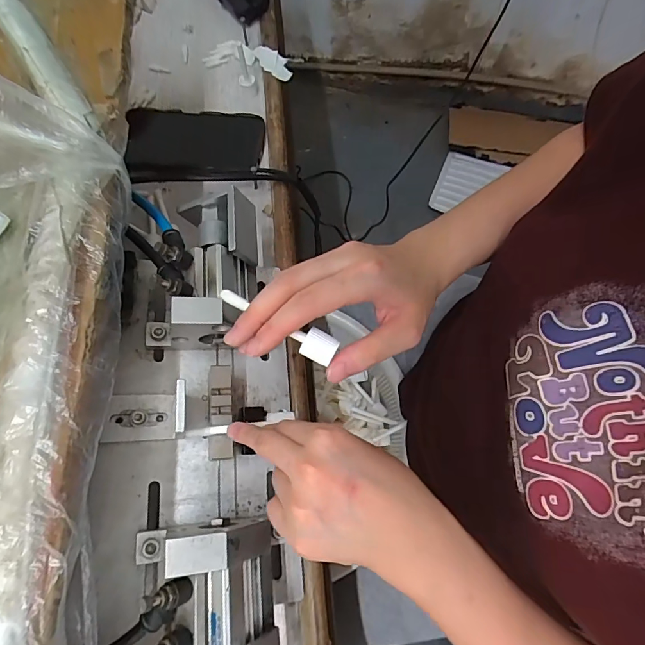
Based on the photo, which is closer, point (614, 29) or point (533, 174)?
point (533, 174)

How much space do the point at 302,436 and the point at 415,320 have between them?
3.89 inches

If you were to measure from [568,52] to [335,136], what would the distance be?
0.725 meters

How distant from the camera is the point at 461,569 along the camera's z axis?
0.229 m

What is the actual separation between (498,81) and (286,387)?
1452mm

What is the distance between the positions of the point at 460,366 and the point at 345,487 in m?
0.181

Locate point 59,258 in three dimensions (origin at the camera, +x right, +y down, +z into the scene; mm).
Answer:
(-161, -39, 241)

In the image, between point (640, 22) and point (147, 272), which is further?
point (640, 22)

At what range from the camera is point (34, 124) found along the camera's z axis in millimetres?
243

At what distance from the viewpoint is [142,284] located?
0.354 meters

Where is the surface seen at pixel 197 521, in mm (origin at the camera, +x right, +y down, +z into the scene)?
(-96, 151, 305)

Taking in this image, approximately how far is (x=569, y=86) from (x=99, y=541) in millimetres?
1632

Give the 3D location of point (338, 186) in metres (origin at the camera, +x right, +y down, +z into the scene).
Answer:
(0.048, -0.462, 1.407)

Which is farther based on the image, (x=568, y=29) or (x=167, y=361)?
(x=568, y=29)

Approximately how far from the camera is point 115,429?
30.2cm

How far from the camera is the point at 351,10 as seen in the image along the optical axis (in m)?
1.311

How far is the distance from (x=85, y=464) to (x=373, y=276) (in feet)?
0.621

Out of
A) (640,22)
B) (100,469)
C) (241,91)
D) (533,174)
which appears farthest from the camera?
(640,22)

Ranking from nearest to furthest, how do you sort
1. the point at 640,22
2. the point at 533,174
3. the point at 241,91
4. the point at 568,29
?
the point at 533,174 < the point at 241,91 < the point at 640,22 < the point at 568,29

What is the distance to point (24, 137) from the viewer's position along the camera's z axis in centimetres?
23.6

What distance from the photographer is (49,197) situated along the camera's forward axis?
256 millimetres

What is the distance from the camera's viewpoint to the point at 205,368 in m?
0.345

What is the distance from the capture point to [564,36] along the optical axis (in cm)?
118.1
